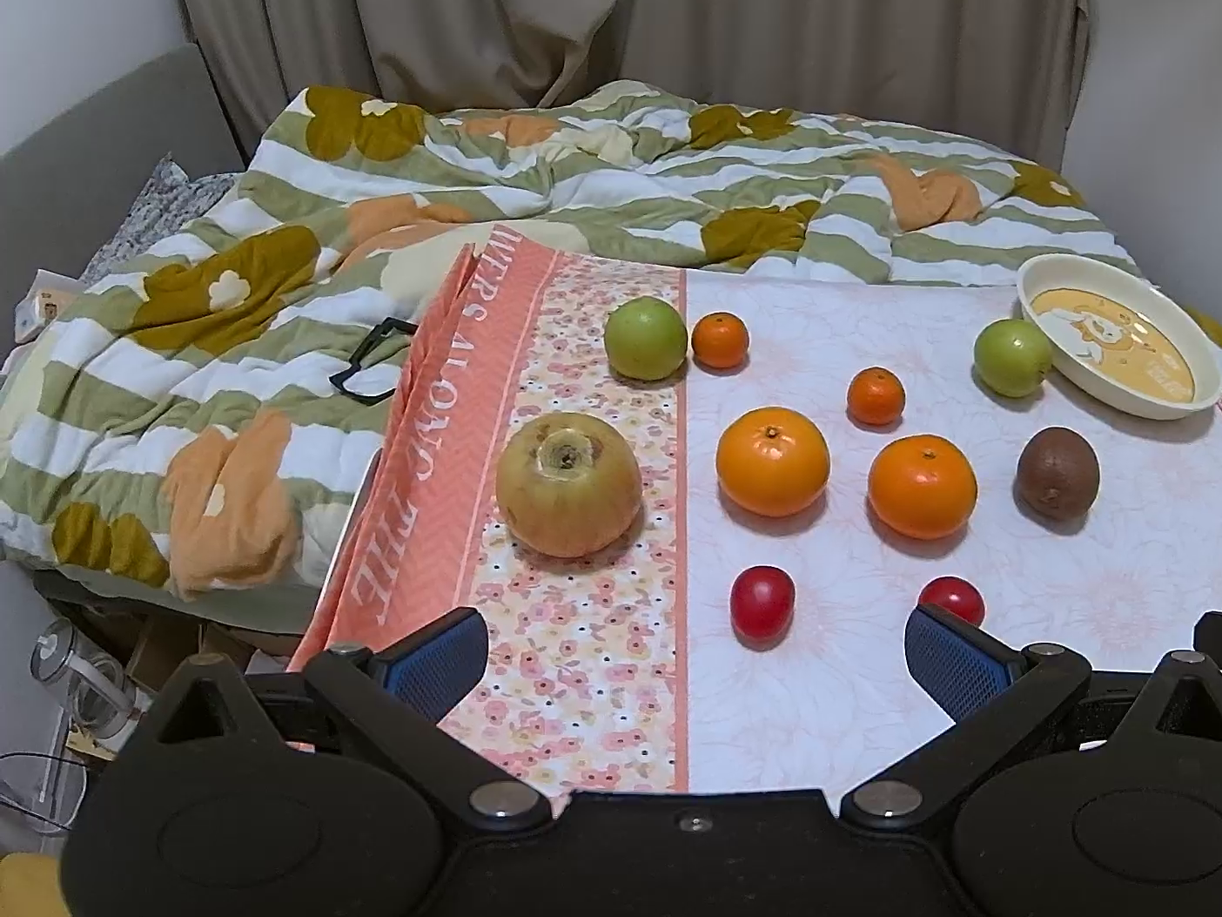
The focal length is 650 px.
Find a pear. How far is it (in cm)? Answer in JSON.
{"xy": [567, 483], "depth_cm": 29.2}
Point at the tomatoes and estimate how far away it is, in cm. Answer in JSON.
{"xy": [762, 603], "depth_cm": 28.8}
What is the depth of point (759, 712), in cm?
27.3
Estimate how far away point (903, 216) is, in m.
0.938
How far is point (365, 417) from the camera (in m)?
0.655
